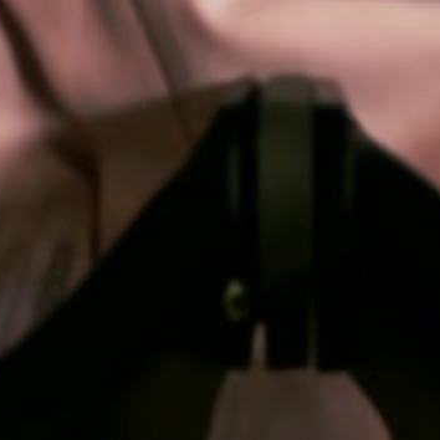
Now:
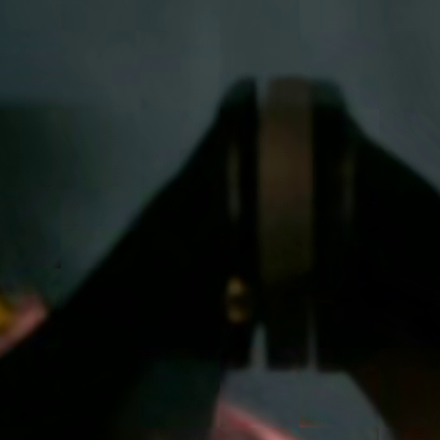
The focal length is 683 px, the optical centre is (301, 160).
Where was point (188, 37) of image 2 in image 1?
out of view
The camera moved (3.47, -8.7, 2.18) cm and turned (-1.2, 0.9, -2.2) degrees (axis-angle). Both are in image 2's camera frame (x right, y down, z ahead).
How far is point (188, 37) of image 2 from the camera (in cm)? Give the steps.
Same point in image 1: out of view, so can't triangulate
Depth ≈ 19.3 cm
